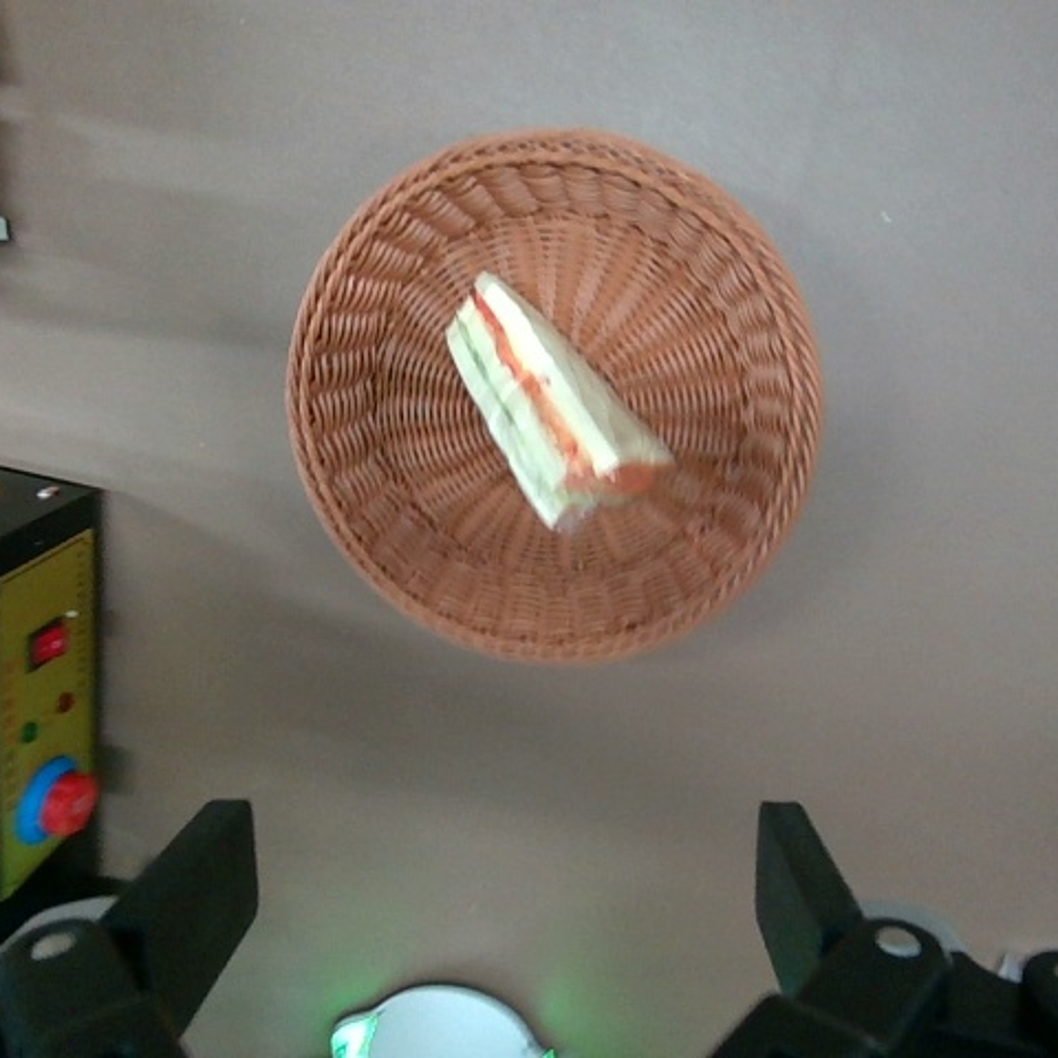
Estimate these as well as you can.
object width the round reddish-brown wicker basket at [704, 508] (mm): 293
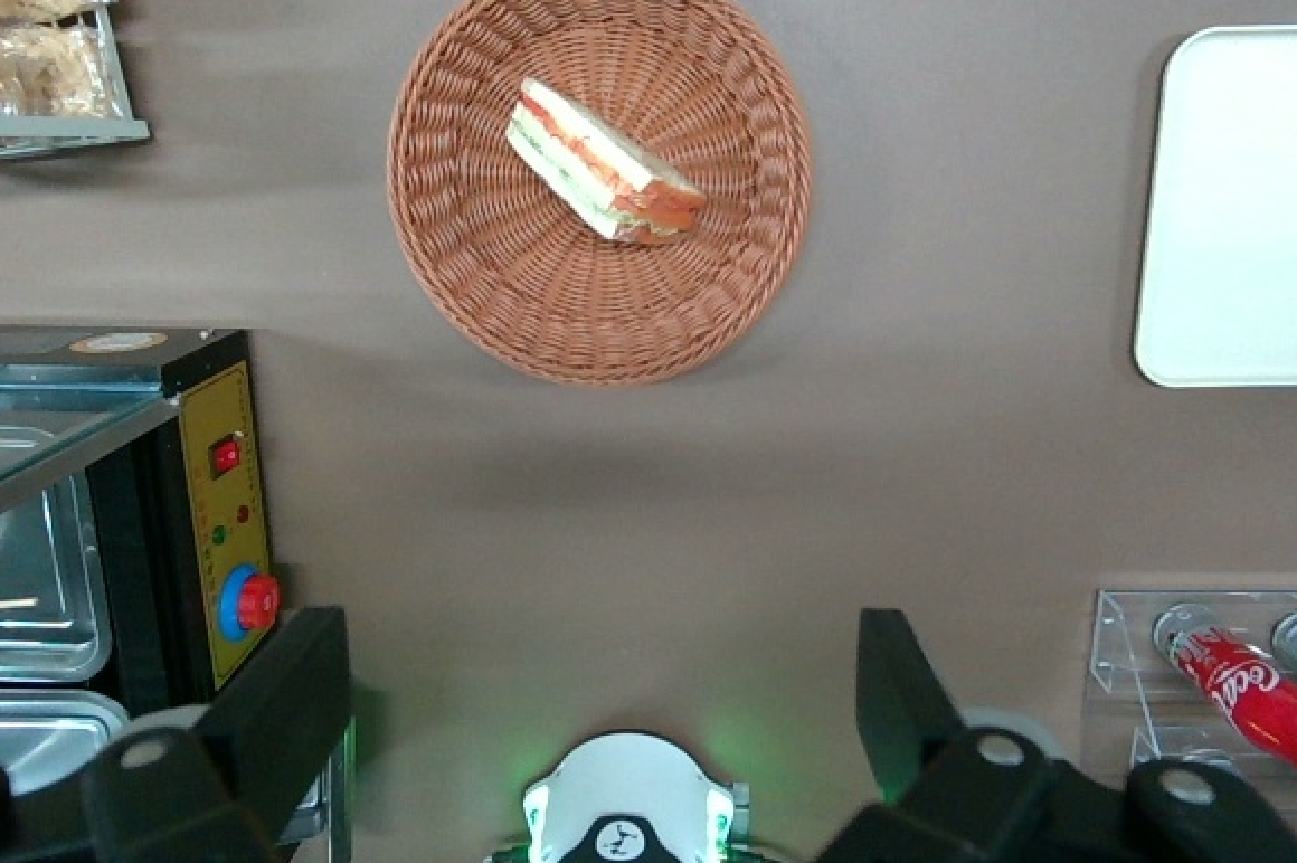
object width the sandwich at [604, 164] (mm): 55
